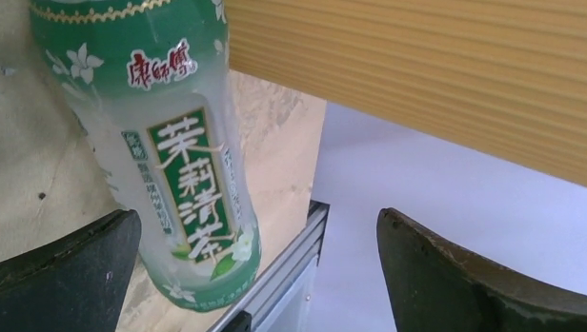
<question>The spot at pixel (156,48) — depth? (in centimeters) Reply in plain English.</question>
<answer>Along the camera's viewing axis, the spot at pixel (156,48) is 11.9 cm out.</answer>
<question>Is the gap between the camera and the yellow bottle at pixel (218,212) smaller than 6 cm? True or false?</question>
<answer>I don't see a yellow bottle.</answer>
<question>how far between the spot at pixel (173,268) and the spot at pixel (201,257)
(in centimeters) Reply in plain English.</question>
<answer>The spot at pixel (173,268) and the spot at pixel (201,257) are 1.4 cm apart.</answer>
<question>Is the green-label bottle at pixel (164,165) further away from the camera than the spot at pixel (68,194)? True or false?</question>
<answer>False.</answer>
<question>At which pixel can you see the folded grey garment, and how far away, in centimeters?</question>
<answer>I'd need a view that shows the folded grey garment, and this one doesn't.</answer>
